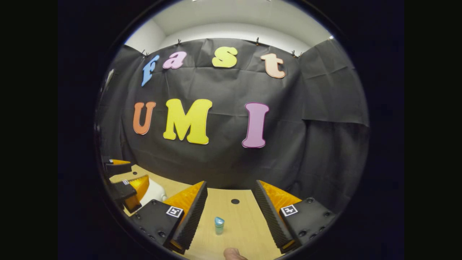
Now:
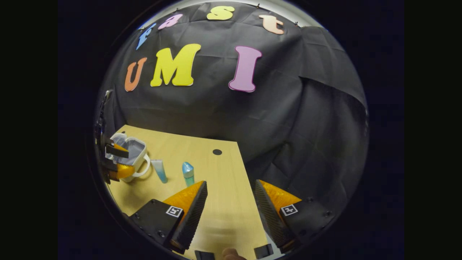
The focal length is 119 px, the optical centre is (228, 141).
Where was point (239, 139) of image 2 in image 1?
[253, 187]
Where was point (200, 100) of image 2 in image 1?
[215, 156]
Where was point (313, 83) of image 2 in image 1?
[315, 122]
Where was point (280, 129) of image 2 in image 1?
[290, 173]
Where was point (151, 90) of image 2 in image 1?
[165, 141]
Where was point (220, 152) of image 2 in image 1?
[238, 201]
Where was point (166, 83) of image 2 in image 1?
[180, 138]
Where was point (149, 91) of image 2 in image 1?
[163, 142]
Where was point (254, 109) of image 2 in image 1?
[265, 159]
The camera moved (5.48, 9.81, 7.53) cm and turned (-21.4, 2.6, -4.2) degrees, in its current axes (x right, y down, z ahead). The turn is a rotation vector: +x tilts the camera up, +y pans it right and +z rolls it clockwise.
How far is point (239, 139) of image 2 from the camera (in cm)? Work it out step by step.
Same point in image 1: (253, 187)
Lens distortion: too large to triangulate
Depth ≈ 85.2 cm
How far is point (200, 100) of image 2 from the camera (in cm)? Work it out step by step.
Same point in image 1: (215, 156)
Lens distortion: too large to triangulate
Depth ≈ 67.2 cm
